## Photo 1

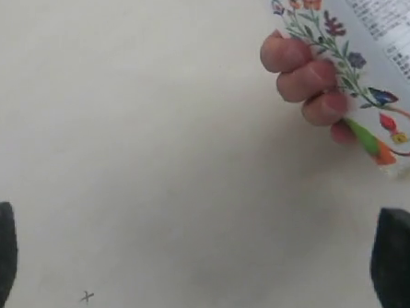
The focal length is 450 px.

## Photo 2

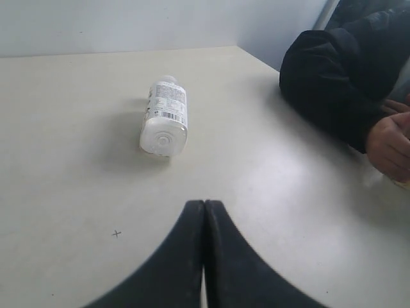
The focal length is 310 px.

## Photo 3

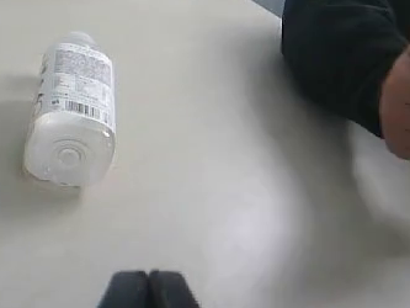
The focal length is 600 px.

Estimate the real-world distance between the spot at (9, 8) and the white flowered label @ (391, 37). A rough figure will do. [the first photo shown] Estimated: 36 centimeters.
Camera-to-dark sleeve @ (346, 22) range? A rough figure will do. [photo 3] It's 62 centimeters away.
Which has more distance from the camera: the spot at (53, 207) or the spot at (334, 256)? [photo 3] The more distant is the spot at (334, 256).
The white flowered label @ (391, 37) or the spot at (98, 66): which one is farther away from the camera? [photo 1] I'd go with the spot at (98, 66).
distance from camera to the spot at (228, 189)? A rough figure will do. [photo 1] 33 centimeters or so.
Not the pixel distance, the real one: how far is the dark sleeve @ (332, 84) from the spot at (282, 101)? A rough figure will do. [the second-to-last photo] 16 centimeters or so.
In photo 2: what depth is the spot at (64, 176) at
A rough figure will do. I'd estimate 37 centimeters.
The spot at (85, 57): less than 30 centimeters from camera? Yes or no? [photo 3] no
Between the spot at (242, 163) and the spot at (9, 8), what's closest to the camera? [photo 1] That would be the spot at (242, 163).
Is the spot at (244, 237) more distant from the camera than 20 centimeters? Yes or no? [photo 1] yes
